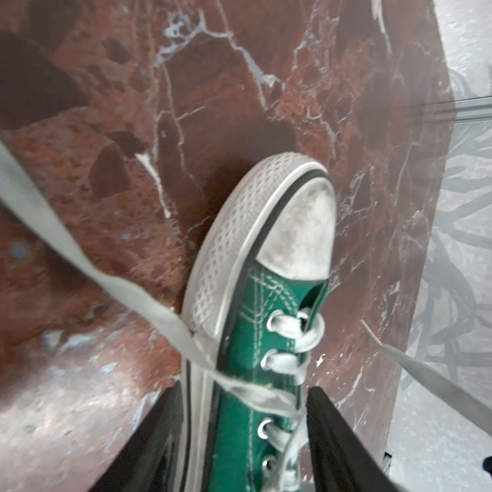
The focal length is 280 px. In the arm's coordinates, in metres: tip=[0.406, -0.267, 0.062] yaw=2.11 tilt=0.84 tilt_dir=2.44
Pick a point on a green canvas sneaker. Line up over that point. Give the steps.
Green canvas sneaker: pixel (257, 284)
Spot straight below the gripper: (161, 346)
Error right in the image ≈ 0.024 m
Error up in the image ≈ 0.031 m
Image right, in the arm's axes = (cos(yaw), sin(yaw)) = (cos(2.11), sin(2.11)) = (-0.513, 0.858)
Image up, in the arm's axes = (-sin(yaw), cos(yaw)) = (-0.858, -0.513)
Move = error right * image right + error up * image up = 0.024 * (-0.513, 0.858) + 0.031 * (-0.858, -0.513) = (-0.039, 0.005) m
Goal = tip + move = (0.406, -0.267) + (-0.039, 0.005) = (0.367, -0.262) m
Length of the move = sqrt((-0.039)^2 + 0.005^2) = 0.039 m
Lined up before the move (within 0.02 m)? 0.039 >= 0.02, so no
